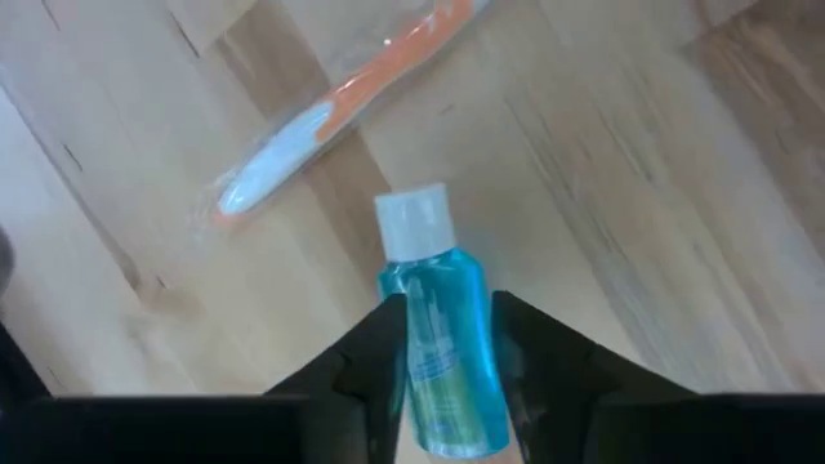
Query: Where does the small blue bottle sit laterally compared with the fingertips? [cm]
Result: left: 0.4 cm
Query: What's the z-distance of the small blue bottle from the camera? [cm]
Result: around 12.1 cm
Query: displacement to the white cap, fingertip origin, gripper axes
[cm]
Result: left: 1.0 cm; up: 1.7 cm; forward: 2.0 cm
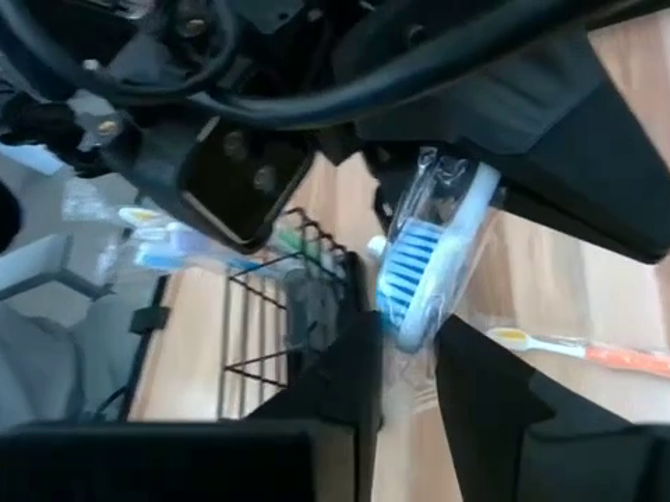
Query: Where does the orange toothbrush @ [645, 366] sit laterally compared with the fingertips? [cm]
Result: right: 16.7 cm
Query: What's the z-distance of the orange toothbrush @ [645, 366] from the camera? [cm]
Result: around 28.4 cm
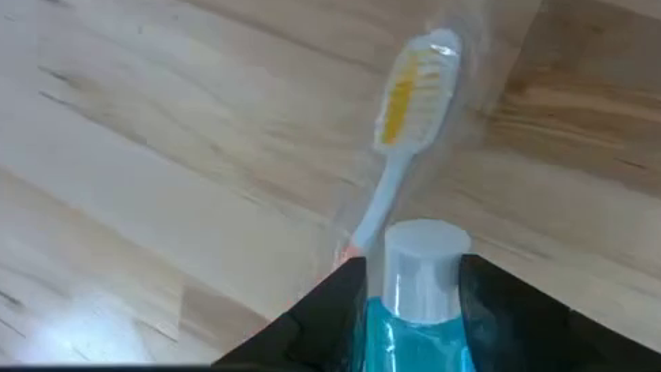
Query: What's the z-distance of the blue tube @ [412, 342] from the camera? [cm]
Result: around 11.5 cm
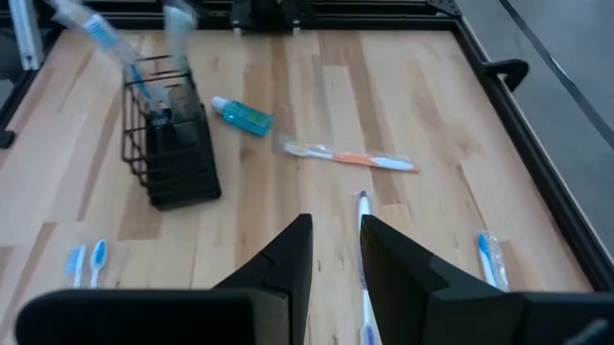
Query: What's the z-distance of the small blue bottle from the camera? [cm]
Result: around 43.5 cm
